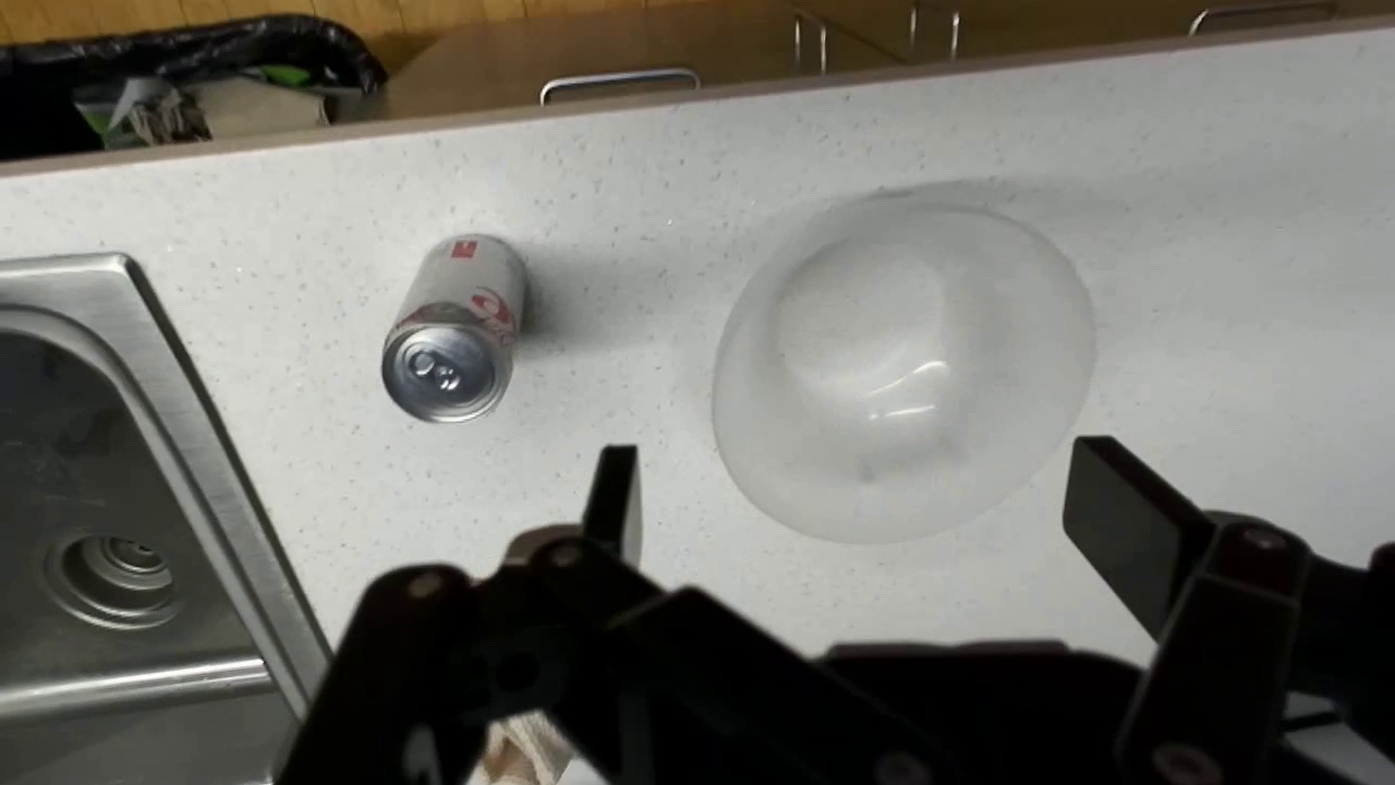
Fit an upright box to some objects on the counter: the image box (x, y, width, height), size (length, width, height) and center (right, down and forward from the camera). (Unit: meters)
1. soda can: [381, 234, 144, 188]; [0.054, 0.054, 0.106]; [-0.115, -0.040, 0.394] m
2. translucent plastic bowl: [713, 196, 382, 347]; [0.192, 0.188, 0.085]; [0.106, -0.015, 0.447] m

